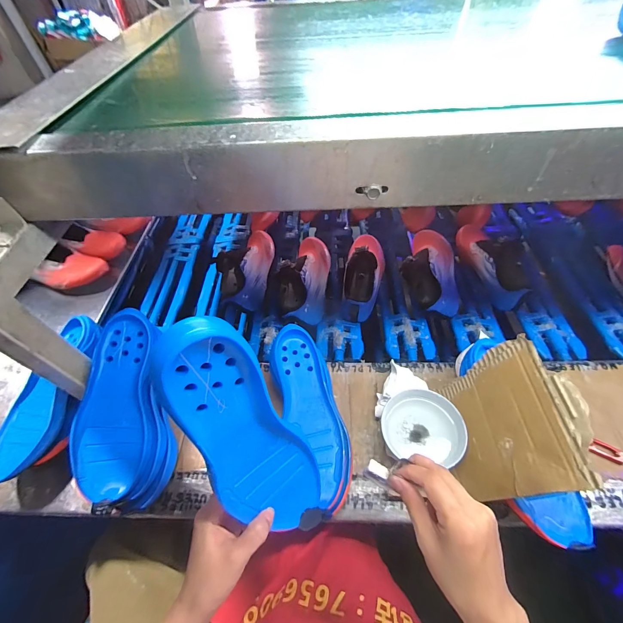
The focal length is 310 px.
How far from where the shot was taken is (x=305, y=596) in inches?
16.85

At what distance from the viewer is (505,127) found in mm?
286

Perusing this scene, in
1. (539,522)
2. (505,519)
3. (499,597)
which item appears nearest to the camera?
(499,597)

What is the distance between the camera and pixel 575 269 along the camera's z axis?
0.733 metres

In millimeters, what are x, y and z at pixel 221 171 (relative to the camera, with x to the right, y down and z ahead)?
(-91, -142, 316)

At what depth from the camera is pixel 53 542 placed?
758mm

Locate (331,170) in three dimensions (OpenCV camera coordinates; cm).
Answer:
(2.0, -14.2, 31.4)

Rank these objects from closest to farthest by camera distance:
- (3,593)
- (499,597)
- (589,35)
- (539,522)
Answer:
(499,597) < (539,522) < (589,35) < (3,593)

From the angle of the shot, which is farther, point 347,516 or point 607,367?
point 607,367

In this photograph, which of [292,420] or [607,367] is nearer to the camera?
[292,420]

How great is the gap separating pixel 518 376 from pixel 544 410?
0.154 ft

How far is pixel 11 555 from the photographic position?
0.658 meters

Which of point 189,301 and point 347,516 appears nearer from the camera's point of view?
point 347,516

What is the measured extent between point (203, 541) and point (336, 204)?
1.192 ft

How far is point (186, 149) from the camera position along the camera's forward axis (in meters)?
0.296

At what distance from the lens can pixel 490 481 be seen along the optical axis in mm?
383

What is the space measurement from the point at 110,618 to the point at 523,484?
2.041ft

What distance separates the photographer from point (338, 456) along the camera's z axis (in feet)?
1.418

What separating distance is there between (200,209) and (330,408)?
0.325 m

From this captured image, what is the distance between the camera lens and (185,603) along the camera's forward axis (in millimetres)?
283

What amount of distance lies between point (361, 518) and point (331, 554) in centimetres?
7.5

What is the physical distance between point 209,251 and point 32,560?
826mm

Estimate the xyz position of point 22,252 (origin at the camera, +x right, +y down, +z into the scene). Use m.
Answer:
(-0.336, -0.069, 0.363)
